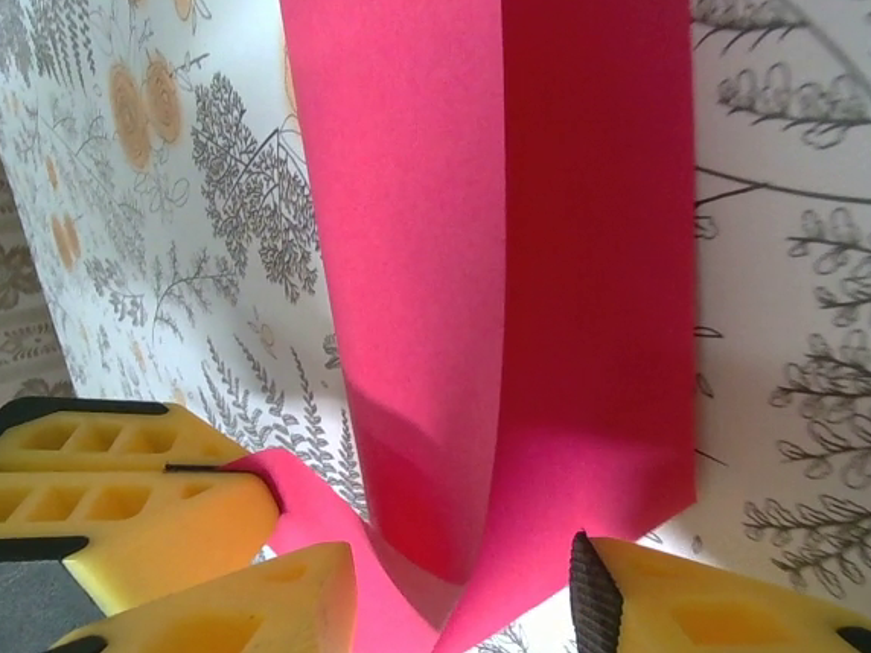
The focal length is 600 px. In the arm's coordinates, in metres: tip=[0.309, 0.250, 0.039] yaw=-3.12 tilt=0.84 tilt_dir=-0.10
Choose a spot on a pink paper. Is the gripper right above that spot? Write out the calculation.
Pink paper: pixel (494, 239)
Going straight down, the gripper lands at: (477, 558)
Offset right in the picture ~ 0.002 m
Offset up in the picture ~ 0.051 m
Picture right, in the arm's axes = (cos(yaw), sin(yaw)) = (cos(-3.12), sin(-3.12)) = (-1.000, -0.022)
Picture up, in the arm's axes = (-sin(yaw), cos(yaw)) = (0.022, -1.000)
Move = offset right * picture right + offset up * picture up = 0.002 * (-1.000, -0.022) + 0.051 * (0.022, -1.000) = (-0.001, -0.051) m
Goal = tip + move = (0.309, 0.250) + (-0.001, -0.051) = (0.308, 0.199) m
Distance to move = sqrt((-0.001)**2 + (-0.051)**2) = 0.051 m
Lined up (within 0.02 m)? 0.051 >= 0.02, so no
